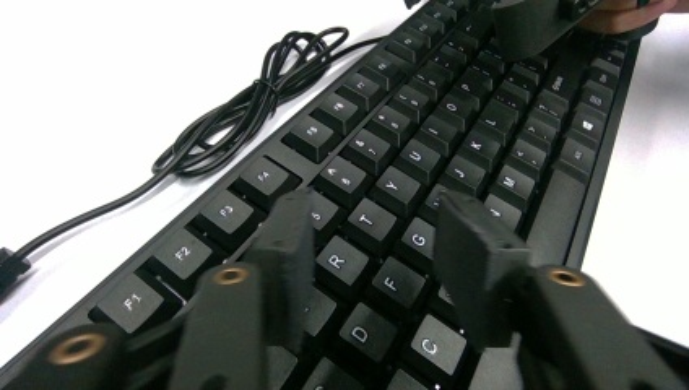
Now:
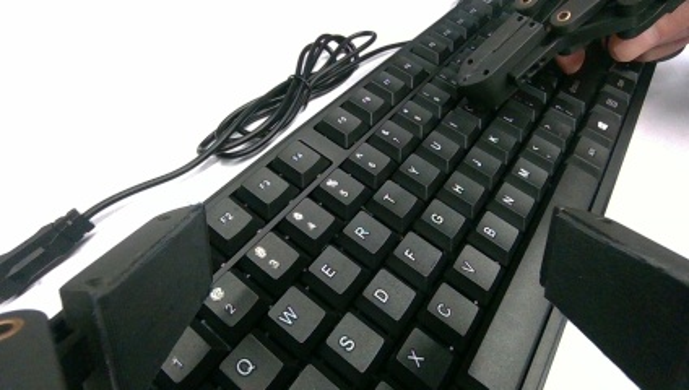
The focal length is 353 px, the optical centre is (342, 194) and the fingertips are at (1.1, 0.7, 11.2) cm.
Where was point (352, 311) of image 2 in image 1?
[327, 356]
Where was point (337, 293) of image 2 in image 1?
[310, 335]
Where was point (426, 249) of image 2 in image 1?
[408, 276]
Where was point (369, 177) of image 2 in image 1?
[344, 196]
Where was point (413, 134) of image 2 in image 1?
[390, 143]
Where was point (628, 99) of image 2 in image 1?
[611, 95]
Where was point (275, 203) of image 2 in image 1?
[239, 232]
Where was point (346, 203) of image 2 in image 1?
[319, 228]
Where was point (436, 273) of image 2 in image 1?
[419, 303]
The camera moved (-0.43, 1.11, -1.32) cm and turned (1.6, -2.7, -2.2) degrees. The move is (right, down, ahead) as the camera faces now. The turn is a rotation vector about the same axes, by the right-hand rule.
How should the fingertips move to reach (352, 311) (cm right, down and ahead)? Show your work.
Same point in image 1: (327, 356)
Lens distortion: small
Without the rotation = (327, 356) rotated by (-1.6, 2.7, 2.2) degrees = (337, 367)
Parallax in y = 367 - 311 = 56 px
Pixels from centre = 367 - 194 = 173 px
Depth = (focal length · move down - pixels from centre · move ahead) / parallax = (353 · 1.11 - 173 · (-1.32)) / 56 = (391.83 - (-228.36)) / 56 = 620.19 / 56 = 11.1 cm
Right of the camera = (x - centre x) · depth / focal length = (352 - 342) · 11.1 / 353 = 0.3 cm
Down from the camera = (y - centre y) · depth / focal length = (311 - 194) · 11.1 / 353 = 3.7 cm
From the fingertips = (right, down, depth) - fingertips = (0.3, 3.7, 11.1) - (1.1, 0.7, 11.2) = (-0.8, 3.0, -0.1) cm
Would closing now pinch that exact spot? no
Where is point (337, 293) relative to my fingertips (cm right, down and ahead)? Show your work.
Same point in image 1: (310, 335)
Lens distortion: small
Without the rotation = (310, 335) rotated by (-1.6, 2.7, 2.2) degrees = (321, 345)
Parallax in y = 345 - 293 = 52 px
Pixels from centre = 345 - 194 = 151 px
Depth = (focal length · move down - pixels from centre · move ahead) / parallax = (353 · 1.11 - 151 · (-1.32)) / 52 = (391.83 - (-199.32)) / 52 = 591.15 / 52 = 11.4 cm
Right of the camera = (x - centre x) · depth / focal length = (337 - 342) · 11.4 / 353 = -0.2 cm
Down from the camera = (y - centre y) · depth / focal length = (293 - 194) · 11.4 / 353 = 3.2 cm
From the fingertips = (right, down, depth) - fingertips = (-0.2, 3.2, 11.4) - (1.1, 0.7, 11.2) = (-1.3, 2.5, 0.2) cm
Would closing now pinch that exact spot? no
